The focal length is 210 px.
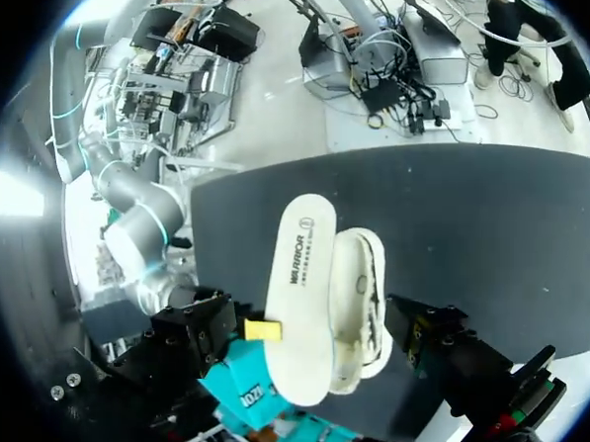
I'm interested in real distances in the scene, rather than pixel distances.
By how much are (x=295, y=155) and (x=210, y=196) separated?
810 millimetres

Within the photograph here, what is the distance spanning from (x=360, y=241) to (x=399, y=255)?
7.2 cm

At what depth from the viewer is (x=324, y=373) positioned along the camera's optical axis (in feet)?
0.572

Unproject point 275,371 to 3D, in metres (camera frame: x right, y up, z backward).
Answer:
(-0.026, -0.176, -0.200)

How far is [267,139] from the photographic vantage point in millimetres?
1427

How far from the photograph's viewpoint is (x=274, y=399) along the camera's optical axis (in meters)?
0.397

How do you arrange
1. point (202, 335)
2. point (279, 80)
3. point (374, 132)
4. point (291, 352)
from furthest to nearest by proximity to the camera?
1. point (279, 80)
2. point (374, 132)
3. point (291, 352)
4. point (202, 335)

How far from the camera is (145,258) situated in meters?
0.288

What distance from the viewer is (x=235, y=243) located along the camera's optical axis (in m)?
0.518

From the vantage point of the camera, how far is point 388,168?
0.926 ft

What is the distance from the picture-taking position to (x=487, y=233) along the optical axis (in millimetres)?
194

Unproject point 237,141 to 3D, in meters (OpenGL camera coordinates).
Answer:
(-0.491, 0.668, -1.638)

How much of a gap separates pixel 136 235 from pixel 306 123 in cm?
118.5

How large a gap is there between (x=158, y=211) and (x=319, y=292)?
30.7 centimetres

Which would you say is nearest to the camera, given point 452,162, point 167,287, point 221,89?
point 452,162

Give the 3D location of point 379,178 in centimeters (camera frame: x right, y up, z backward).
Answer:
(12.7, 6.5, -29.2)

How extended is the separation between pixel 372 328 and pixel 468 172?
0.251m

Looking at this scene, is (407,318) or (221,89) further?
(221,89)

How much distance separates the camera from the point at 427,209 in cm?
25.1

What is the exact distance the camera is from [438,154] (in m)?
0.234

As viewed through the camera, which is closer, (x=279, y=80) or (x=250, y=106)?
(x=279, y=80)

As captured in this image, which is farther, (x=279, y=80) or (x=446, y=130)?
(x=279, y=80)

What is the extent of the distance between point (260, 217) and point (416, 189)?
0.317 meters
